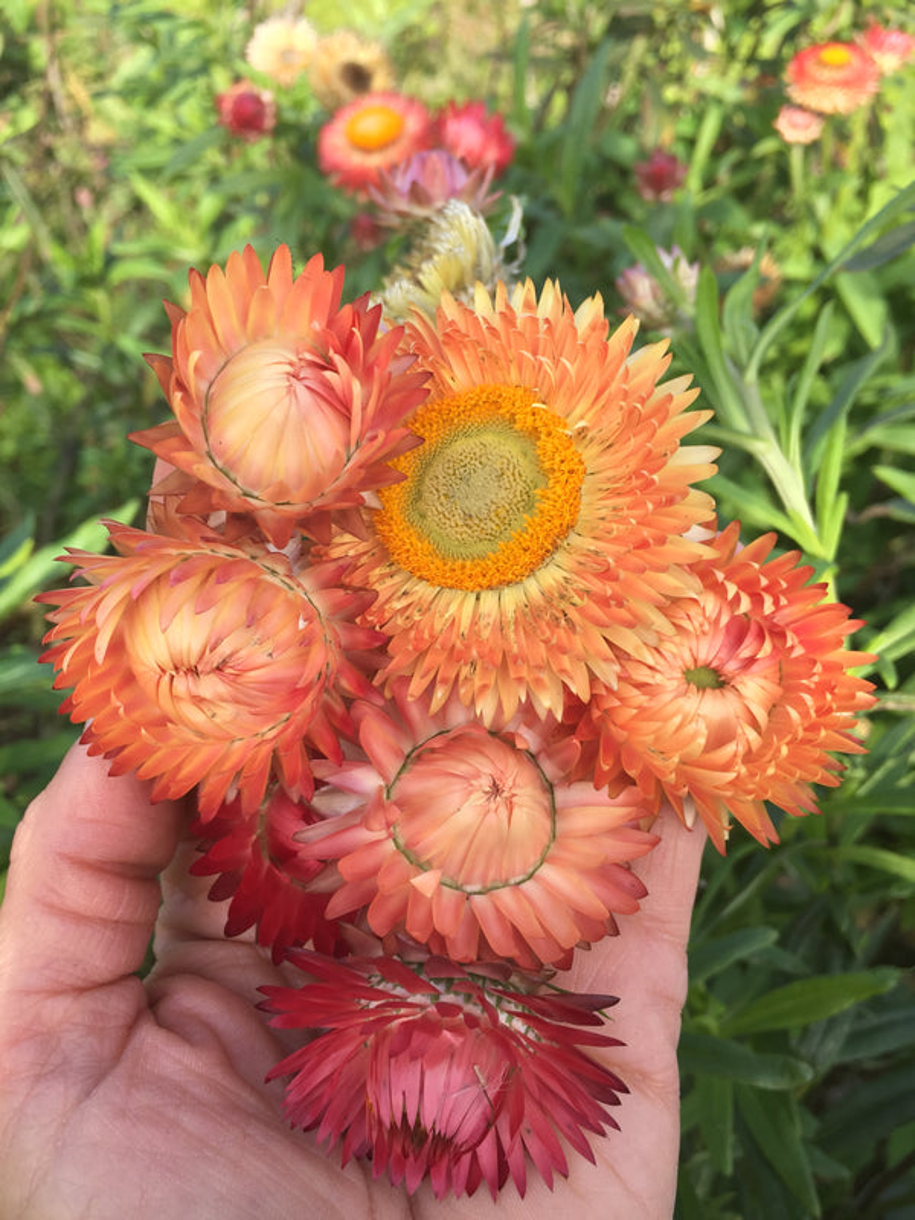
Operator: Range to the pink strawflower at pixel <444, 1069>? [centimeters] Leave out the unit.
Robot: 20.1
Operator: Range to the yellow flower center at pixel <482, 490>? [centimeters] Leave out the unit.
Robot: 21.9
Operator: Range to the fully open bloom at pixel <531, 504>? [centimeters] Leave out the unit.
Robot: 22.0
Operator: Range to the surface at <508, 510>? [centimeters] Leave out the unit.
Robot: 21.9
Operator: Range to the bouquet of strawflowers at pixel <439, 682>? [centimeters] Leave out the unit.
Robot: 21.2
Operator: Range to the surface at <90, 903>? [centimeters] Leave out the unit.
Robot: 23.8
